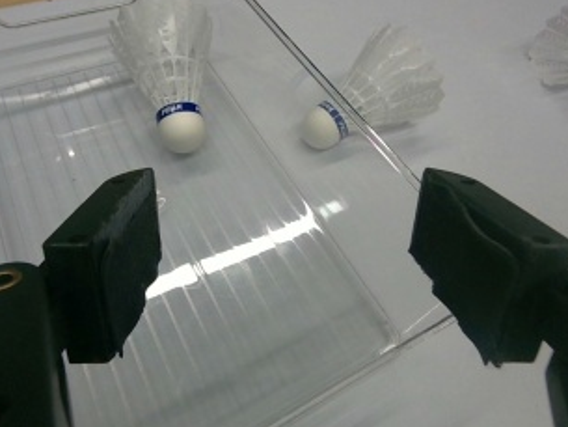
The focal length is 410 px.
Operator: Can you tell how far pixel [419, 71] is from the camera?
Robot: 0.235 meters
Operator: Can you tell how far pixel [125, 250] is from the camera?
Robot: 0.081 meters
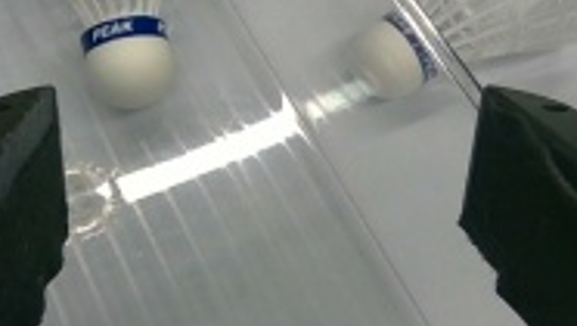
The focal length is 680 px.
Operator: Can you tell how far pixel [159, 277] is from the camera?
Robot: 0.189 meters
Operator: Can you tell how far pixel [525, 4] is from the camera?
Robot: 0.214 meters
